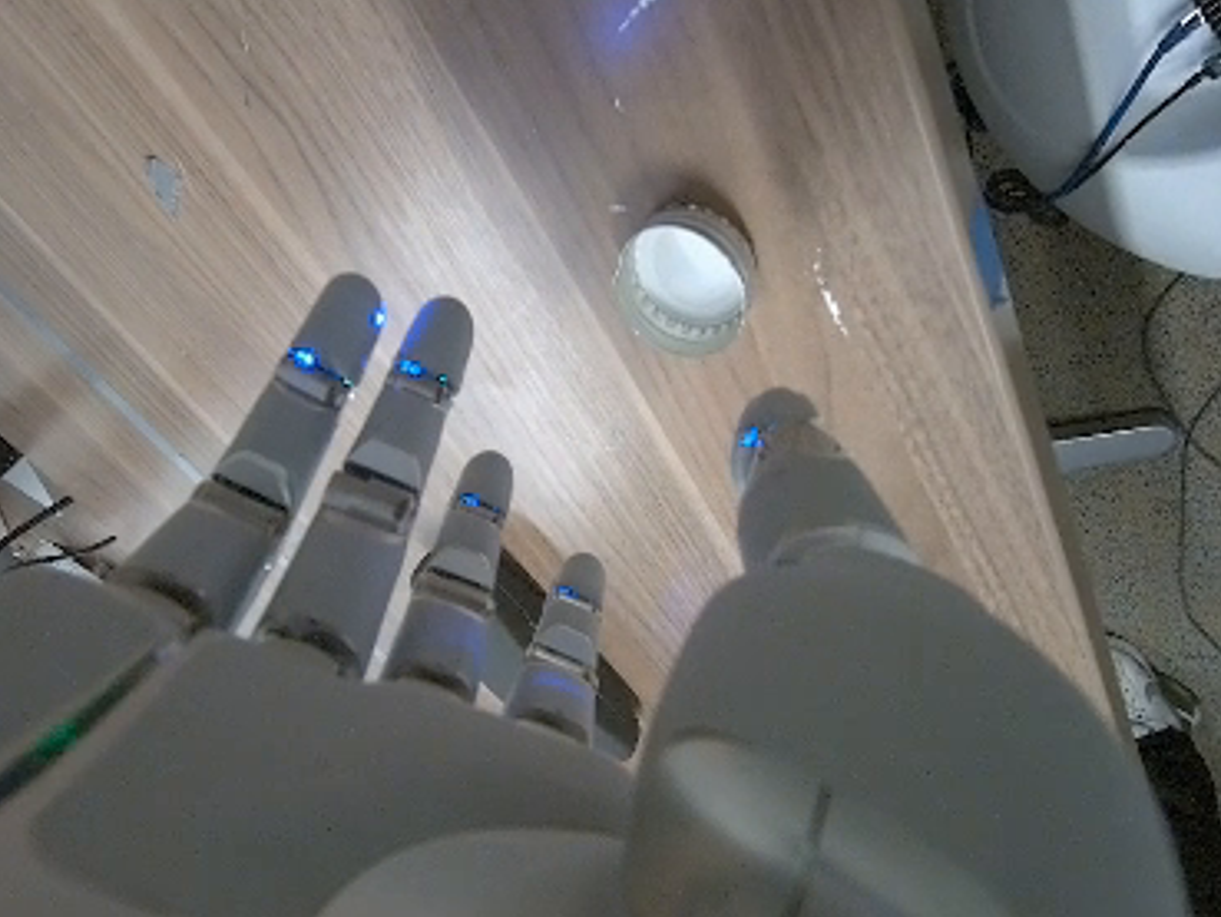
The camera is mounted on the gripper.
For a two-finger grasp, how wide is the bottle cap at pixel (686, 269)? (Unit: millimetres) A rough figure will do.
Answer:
around 37mm
